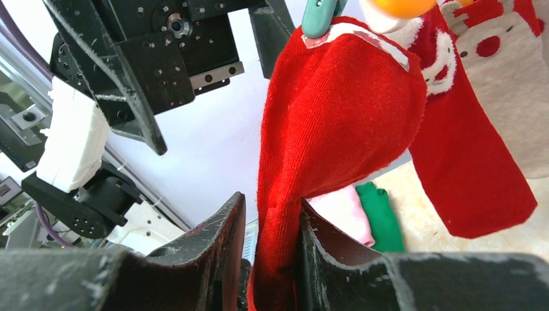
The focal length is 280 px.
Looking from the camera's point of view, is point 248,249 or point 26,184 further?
point 248,249

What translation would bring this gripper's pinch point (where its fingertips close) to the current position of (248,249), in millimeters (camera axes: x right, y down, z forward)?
(-65, 226, 597)

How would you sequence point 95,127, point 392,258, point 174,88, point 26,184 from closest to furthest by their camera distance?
point 392,258 → point 174,88 → point 95,127 → point 26,184

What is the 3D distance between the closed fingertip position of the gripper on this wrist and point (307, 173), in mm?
46

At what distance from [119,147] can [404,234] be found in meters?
0.703

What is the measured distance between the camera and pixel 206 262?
6.3 cm

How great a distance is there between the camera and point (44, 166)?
36.5 cm

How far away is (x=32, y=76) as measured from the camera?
0.634 m

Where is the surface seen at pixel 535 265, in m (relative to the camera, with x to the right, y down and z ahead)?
(0.031, 0.013, 0.033)

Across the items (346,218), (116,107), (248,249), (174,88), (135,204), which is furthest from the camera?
(248,249)

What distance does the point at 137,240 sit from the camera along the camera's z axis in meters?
0.436

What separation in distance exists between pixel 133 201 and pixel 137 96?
1.231ft

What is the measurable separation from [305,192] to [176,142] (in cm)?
66.8

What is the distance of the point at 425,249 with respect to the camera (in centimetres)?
46.8

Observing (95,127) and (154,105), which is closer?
(154,105)

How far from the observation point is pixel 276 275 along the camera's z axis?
111mm

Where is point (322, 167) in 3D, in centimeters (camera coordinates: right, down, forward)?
(1.9, 0.4, 11.2)

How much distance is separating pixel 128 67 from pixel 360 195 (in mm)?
571

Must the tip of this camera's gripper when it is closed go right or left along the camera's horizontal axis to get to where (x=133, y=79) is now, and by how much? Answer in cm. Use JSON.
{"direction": "left", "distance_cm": 6.4}

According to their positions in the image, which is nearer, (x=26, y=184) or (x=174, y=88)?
(x=174, y=88)

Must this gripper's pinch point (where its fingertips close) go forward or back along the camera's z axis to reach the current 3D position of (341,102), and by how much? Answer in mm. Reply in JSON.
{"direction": "back", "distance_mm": 36}

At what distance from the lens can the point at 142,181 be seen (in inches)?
30.87

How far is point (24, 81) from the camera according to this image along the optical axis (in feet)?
2.083

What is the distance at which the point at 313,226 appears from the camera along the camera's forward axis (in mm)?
95

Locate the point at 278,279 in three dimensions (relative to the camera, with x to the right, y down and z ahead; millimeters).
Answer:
(2, 49, 112)

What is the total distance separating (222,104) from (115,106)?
504 millimetres
